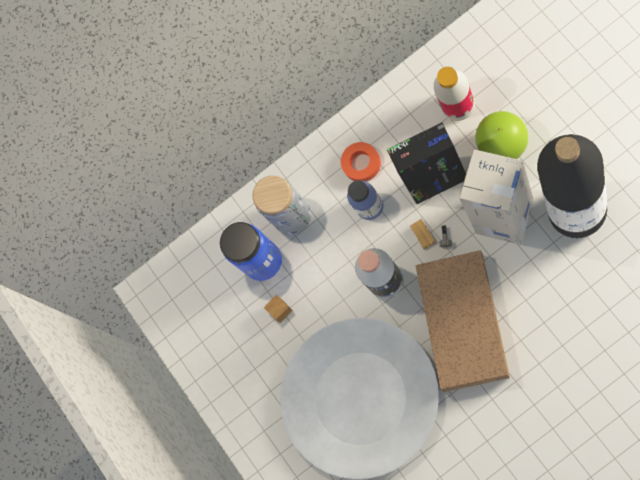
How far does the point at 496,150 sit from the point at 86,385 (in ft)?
2.29

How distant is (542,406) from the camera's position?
6.433ft

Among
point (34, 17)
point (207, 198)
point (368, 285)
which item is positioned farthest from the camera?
point (34, 17)

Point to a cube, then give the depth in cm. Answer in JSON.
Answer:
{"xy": [278, 308], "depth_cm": 205.6}

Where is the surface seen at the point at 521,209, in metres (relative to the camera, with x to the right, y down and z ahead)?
(0.290, -0.044, 1.937)

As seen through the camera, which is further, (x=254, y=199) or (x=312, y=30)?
(x=312, y=30)

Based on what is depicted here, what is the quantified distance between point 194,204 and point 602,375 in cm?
113.3

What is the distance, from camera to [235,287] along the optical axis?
6.921 ft

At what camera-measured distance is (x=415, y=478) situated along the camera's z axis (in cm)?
197.7

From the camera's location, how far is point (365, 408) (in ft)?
6.61

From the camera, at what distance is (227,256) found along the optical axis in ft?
6.49

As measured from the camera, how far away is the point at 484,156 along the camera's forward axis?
1.85 meters

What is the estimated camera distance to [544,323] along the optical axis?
1988 millimetres

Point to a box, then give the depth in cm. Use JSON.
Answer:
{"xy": [497, 196], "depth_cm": 183.6}

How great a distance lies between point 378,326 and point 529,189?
0.999 feet

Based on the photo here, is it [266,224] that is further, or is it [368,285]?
[266,224]

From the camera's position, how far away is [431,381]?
1988 mm

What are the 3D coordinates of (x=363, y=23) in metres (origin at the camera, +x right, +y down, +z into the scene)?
(0.092, -0.456, 2.833)

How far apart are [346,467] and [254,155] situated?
0.99m
